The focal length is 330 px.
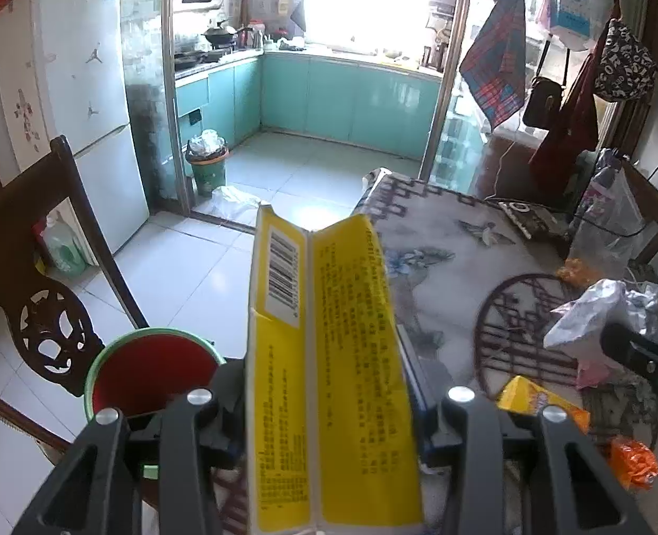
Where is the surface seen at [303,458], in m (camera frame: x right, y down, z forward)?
(-0.007, 0.054, 0.080)

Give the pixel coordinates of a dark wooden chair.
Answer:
[19, 259]

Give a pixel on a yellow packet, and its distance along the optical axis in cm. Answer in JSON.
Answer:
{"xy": [540, 399], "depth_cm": 30.6}

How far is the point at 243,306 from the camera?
1.349 m

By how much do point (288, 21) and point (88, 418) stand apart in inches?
130.73

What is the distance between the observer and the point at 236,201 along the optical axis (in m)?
1.883

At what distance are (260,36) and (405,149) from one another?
5.489 feet

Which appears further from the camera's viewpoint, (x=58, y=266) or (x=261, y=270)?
(x=58, y=266)

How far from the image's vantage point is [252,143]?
100.74 inches

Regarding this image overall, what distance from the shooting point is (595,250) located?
1.603ft

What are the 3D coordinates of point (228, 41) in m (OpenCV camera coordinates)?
(-0.810, -1.790, 2.034)

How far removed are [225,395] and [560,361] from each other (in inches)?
19.86

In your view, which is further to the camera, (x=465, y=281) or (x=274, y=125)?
(x=274, y=125)

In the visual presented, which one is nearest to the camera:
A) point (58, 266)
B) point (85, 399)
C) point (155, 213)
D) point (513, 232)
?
point (85, 399)

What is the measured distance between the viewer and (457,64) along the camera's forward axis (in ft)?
2.906

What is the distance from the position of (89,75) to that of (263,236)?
1.519m

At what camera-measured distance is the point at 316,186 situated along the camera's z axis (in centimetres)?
211.6

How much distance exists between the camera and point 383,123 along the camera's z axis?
2444 mm

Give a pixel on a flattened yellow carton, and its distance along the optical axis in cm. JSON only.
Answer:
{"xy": [330, 370], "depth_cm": 9.6}

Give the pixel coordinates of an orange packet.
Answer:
(632, 462)

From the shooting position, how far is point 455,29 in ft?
2.646
